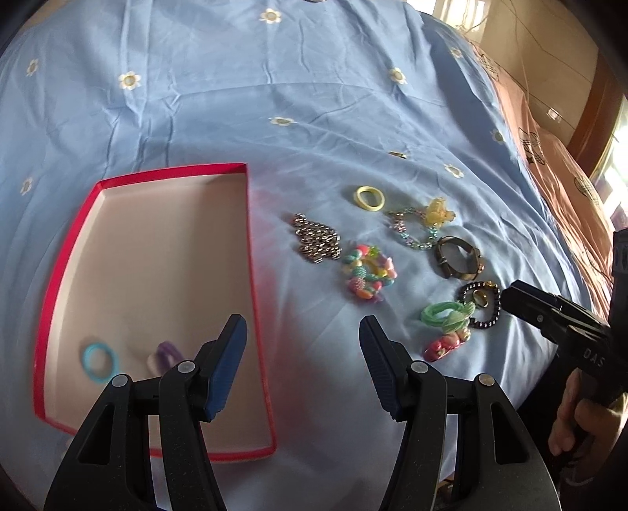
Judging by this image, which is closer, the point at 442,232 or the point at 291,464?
the point at 291,464

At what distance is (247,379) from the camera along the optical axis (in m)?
0.155

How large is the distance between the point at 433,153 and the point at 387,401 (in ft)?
1.605

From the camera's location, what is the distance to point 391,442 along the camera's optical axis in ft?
0.416

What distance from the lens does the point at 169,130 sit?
0.341 m

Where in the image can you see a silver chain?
(318, 244)

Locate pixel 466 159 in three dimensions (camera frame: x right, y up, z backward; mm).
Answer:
(396, 239, -454)

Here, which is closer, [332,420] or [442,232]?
[332,420]

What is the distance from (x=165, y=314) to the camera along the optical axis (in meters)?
0.175

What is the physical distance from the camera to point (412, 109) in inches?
17.79

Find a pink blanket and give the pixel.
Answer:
(565,188)

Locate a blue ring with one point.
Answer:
(99,361)

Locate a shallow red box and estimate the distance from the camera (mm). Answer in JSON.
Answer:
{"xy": [176, 262], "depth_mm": 206}

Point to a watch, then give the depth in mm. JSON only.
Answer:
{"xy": [459, 258], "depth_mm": 247}

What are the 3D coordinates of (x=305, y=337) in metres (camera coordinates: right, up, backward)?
(0.002, -0.059, -0.178)

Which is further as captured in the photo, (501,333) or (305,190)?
(305,190)

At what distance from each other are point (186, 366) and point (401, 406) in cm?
7.3

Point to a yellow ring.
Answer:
(370,198)

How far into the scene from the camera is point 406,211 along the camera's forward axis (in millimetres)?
281

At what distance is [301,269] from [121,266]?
181 millimetres

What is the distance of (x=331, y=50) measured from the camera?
0.386 meters

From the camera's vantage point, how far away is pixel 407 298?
0.207 metres

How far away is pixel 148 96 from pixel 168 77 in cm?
5.6
